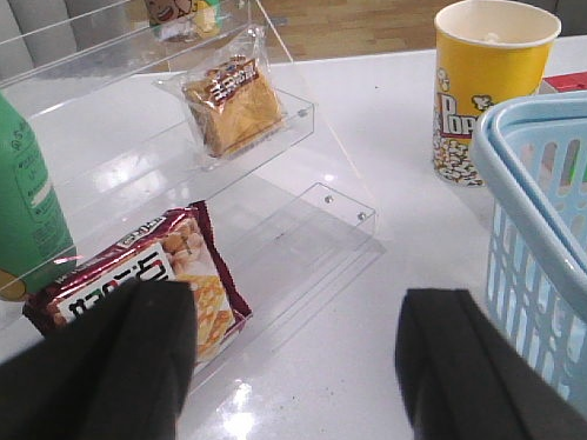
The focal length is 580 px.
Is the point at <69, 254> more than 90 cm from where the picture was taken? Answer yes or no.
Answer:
no
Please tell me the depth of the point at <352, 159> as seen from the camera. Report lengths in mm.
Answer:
706 mm
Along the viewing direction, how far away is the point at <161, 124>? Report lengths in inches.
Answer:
31.1 in
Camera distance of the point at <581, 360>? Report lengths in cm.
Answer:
34.7 cm
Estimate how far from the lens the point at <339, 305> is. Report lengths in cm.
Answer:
52.9 cm
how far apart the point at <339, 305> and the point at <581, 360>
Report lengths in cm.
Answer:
22.3 cm
